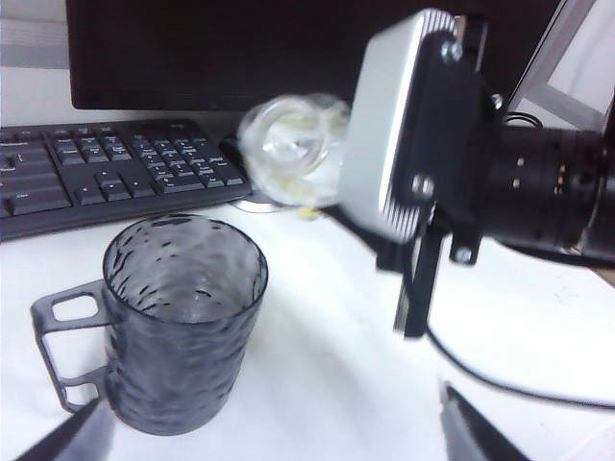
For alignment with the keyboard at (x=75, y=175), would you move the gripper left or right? Left.
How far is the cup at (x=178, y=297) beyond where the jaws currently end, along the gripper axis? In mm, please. Close to 110 mm.
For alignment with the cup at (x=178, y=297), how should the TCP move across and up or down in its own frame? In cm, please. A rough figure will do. Shift 6 cm left and 6 cm down.
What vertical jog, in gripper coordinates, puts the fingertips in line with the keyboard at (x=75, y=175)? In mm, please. Shift 50 mm down.
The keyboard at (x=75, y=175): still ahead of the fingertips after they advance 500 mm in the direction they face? no
